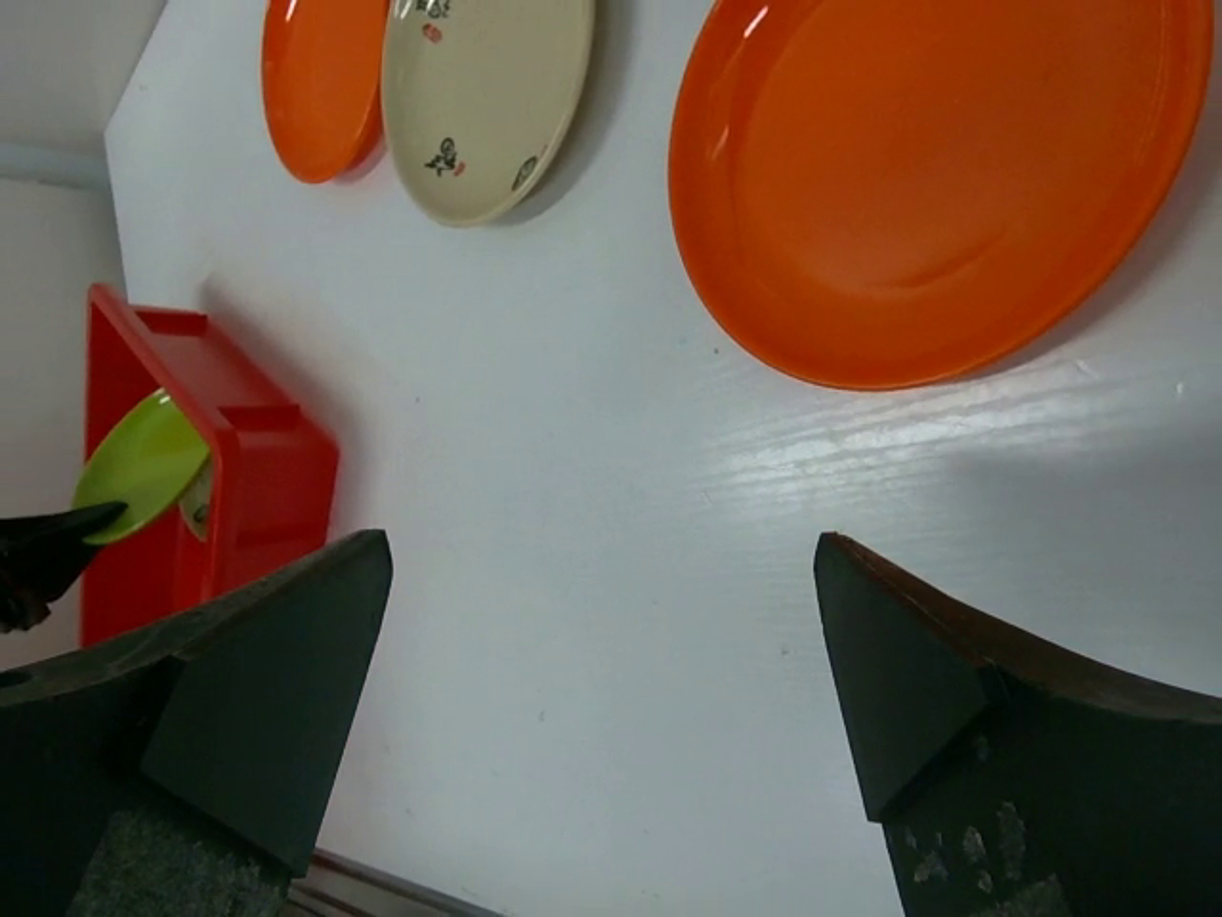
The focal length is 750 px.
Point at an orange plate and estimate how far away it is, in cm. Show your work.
Location: (909, 180)
Opposite edges: (671, 194), (1163, 194)
Size in pixels = 1163 - 671 = 492 px
Actual size ≈ 14.5 cm
Distance = focal length · actual size / size in pixels = 750 · 14.5 / 492 = 22.1 cm
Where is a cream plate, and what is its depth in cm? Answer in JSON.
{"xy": [482, 75], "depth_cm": 34.9}
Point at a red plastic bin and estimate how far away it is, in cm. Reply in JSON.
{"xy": [273, 457], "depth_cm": 43.9}
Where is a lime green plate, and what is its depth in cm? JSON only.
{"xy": [155, 453], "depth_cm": 56.5}
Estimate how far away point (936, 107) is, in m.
0.213
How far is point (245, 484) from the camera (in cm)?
42.8
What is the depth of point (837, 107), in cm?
23.3
